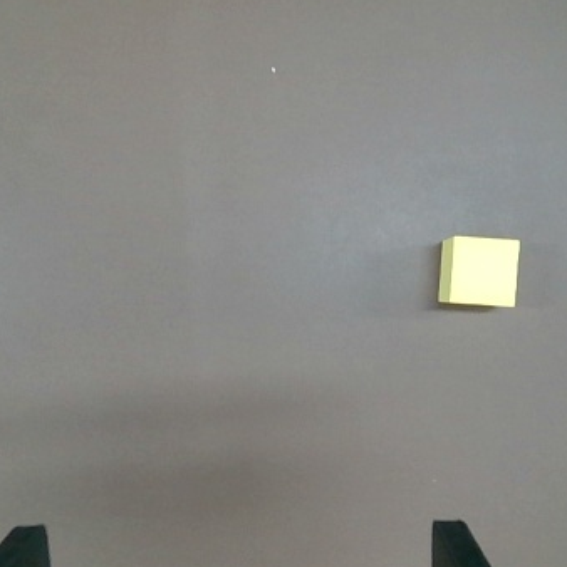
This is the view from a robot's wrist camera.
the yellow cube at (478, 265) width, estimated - 6.8 centimeters
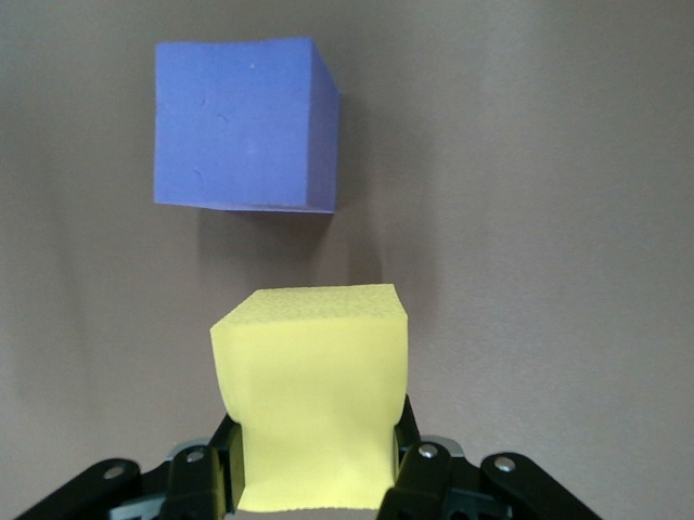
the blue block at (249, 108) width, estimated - 7.6 centimeters
